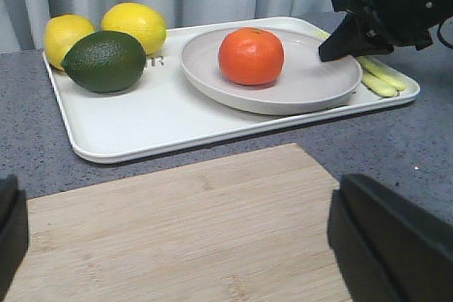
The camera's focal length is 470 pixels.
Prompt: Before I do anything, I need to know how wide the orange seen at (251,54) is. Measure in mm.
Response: 69 millimetres wide.

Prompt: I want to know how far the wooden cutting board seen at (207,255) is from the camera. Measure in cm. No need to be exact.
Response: Depth: 30 centimetres.

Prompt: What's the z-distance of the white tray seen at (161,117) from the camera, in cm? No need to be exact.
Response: I'd estimate 47 centimetres.

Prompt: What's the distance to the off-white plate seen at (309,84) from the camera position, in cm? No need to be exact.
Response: I'd estimate 54 centimetres.

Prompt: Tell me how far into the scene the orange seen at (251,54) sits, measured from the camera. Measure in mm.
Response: 484 millimetres.

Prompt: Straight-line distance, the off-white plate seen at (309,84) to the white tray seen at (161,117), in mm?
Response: I'd say 182 millimetres.

